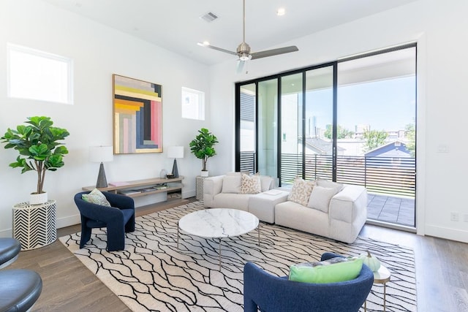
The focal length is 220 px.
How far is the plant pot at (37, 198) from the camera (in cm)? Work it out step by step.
Opposite edges: (29, 199), (47, 198)
Real size ≈ 24.9 cm
Apparent size = √((47 − 29)² + (199 − 198)²) = 18 px
Distance = focal length × real size ÷ apparent size = 220 × 24.9 ÷ 18 = 304.3 cm
